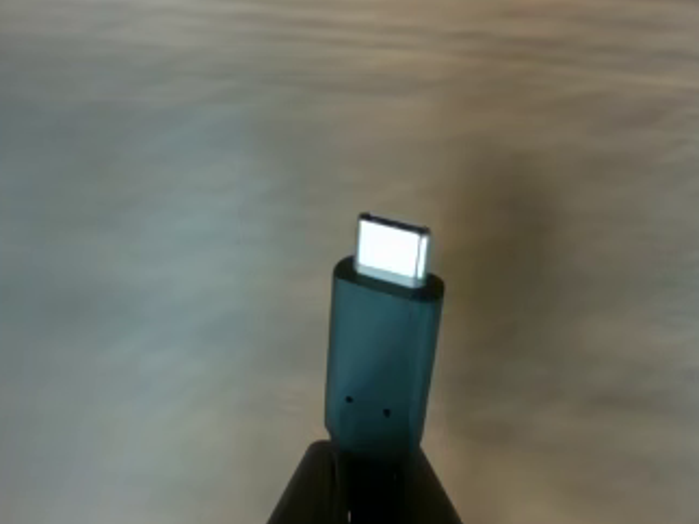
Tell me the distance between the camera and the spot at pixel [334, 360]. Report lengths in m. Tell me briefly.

About 0.084m.

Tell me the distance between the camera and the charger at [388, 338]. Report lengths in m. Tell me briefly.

About 0.080m.

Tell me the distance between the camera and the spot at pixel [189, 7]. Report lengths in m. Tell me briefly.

About 0.083m.

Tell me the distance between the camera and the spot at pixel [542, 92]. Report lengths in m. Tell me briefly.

About 0.081m.

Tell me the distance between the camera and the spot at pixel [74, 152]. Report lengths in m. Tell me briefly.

About 0.098m.

